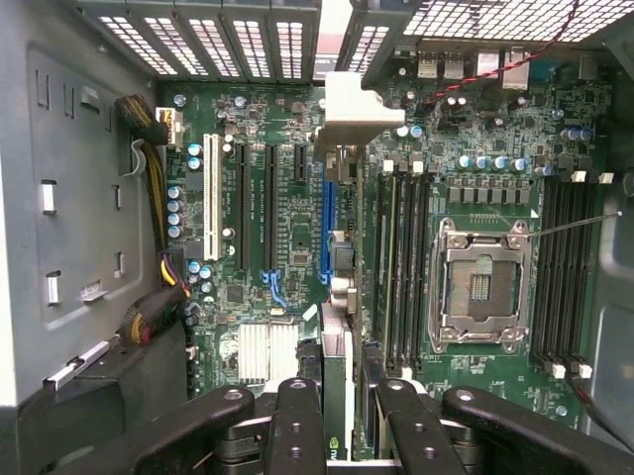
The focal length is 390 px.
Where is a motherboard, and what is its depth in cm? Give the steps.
Location: (489, 165)
Edges: (171, 239), (598, 244)
Apparent size = √((598 - 171)² + (244 - 239)²) = 427 px
Actual size ≈ 31.9 cm
Depth = focal length · actual size / apparent size = 390 · 31.9 / 427 = 29.1 cm
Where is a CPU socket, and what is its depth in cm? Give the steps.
Location: (478, 269)
Edges: (478, 343), (481, 232)
Apparent size = √((481 - 478)² + (343 - 232)²) = 111 px
Actual size ≈ 8.4 cm
Depth = focal length · actual size / apparent size = 390 · 8.4 / 111 = 29.5 cm
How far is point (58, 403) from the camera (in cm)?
15.3
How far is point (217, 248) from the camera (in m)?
0.268
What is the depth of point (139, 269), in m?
0.251
